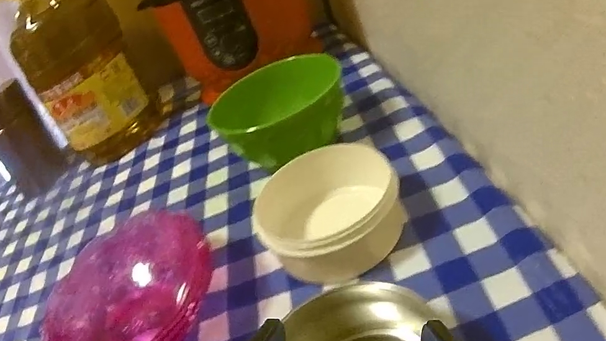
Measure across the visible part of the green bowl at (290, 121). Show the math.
True span ≈ 12.3 cm
Edges: (225, 140), (340, 83)
Span in the image = √((340 - 225)² + (140 - 83)²) = 128 px
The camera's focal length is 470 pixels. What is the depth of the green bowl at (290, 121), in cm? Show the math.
Distance from the camera = focal length × true span / span in the image = 470 × 12.3 / 128 = 45.2 cm
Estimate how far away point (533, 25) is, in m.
0.237
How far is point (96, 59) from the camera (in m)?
0.569
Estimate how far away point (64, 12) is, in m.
0.519
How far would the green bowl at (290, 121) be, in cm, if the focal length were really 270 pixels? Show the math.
Distance from the camera = focal length × true span / span in the image = 270 × 12.3 / 128 = 25.9 cm
